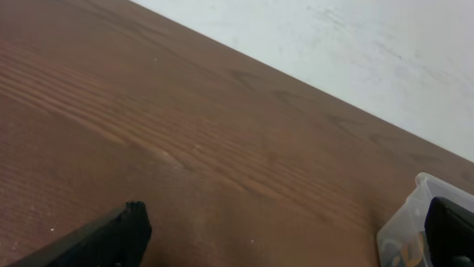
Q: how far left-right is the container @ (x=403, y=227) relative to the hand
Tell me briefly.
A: Roughly 13.1 centimetres to the right for the container.
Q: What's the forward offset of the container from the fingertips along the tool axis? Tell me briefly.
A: 15.4 centimetres more.
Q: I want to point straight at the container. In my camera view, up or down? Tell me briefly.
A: Needs to go down.
